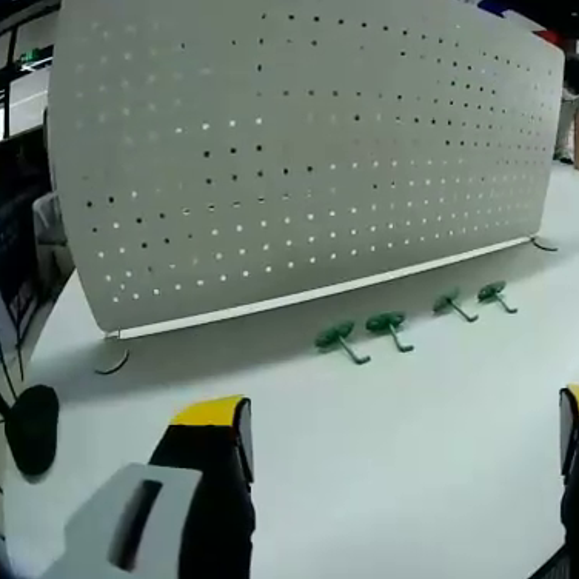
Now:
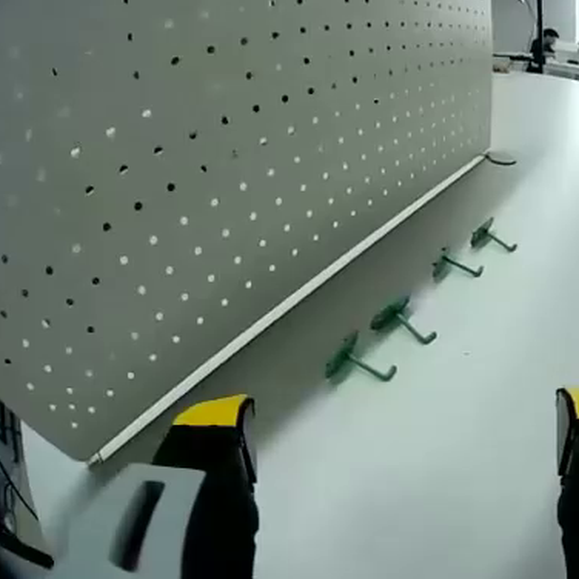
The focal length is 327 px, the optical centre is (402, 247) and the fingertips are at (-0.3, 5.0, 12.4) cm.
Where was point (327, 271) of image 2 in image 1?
[351, 283]
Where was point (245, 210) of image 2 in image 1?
[306, 210]
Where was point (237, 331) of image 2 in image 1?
[266, 297]
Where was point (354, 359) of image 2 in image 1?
[342, 342]
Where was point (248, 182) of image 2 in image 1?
[314, 192]
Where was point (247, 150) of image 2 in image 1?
[320, 169]
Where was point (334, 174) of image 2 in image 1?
[382, 209]
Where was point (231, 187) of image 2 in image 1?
[300, 191]
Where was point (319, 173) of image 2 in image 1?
[371, 204]
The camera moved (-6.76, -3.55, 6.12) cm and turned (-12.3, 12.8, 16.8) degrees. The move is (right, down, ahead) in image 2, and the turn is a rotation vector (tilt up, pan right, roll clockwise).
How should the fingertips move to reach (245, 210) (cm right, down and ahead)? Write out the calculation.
Match in image 1: (306, 210)
Lens distortion: too large to triangulate
Depth ~ 22.5 cm
Right of the camera ~ -11.8 cm
Down from the camera ~ -2.8 cm
From the fingertips = (right, down, depth) - fingertips = (-11.8, -2.8, 22.5) - (-0.3, 5.0, 12.4) = (-11.5, -7.8, 10.1) cm
Would closing now pinch that exact spot? no
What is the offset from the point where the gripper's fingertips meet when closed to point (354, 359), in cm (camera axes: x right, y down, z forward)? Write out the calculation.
Match in image 1: (342, 342)
Lens distortion: small
Without the rotation = (342, 342) rotated by (12.3, -12.8, -16.8) degrees = (288, 297)
Shift in x = 288 - 354 = -66 px
Pixels from centre = 288 - 402 = -114 px
Depth = (focal length * move right - pixels from centre * move ahead) / shift = (327 * (-6.76) - (-114) * 6.12) / (-66) = (-2210.52 - (-697.68)) / (-66) = -1512.84 / (-66) = 22.9 cm
Right of the camera ~ -3.6 cm
Down from the camera ~ 8.3 cm
From the fingertips = (right, down, depth) - fingertips = (-3.6, 8.3, 22.9) - (-0.3, 5.0, 12.4) = (-3.3, 3.3, 10.5) cm
Would closing now pinch that exact spot? no
